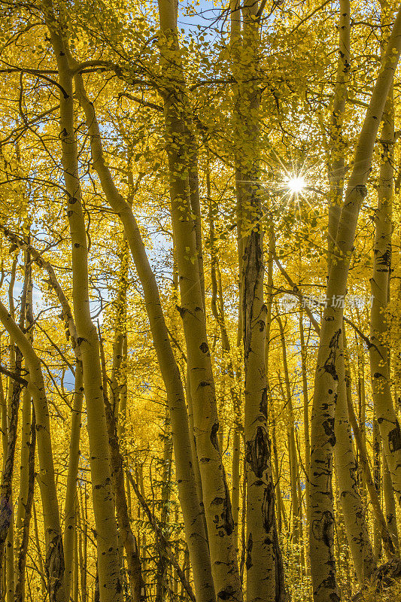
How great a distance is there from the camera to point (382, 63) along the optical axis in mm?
3832

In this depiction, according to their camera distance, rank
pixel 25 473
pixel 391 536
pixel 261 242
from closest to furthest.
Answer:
pixel 261 242, pixel 391 536, pixel 25 473

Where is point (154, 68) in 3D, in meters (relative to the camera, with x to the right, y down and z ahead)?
(-0.29, -1.49, 2.84)

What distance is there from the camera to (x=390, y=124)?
18.2ft

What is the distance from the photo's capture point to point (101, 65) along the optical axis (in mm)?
3531

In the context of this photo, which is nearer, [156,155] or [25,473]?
[156,155]

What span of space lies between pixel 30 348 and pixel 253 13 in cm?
344

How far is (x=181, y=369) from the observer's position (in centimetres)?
689

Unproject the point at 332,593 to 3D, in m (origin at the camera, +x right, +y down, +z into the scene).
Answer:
(0.93, 2.07, 3.14)

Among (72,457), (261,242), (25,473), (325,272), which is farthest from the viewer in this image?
(325,272)

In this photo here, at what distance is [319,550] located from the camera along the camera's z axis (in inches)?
126

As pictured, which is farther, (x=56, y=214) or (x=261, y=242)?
(x=56, y=214)

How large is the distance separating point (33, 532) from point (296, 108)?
1994 cm

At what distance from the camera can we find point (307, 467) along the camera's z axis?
9.56m

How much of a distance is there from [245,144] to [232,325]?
22.3 ft

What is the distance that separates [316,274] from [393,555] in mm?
4891

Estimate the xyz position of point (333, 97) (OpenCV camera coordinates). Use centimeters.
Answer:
(90, -138, 300)

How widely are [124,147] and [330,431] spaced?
8.15 feet

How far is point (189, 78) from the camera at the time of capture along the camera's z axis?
2.86m

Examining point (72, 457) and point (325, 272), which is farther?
point (325, 272)

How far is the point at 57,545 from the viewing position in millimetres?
3688

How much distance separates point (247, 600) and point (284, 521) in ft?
35.6

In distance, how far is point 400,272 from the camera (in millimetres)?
8555
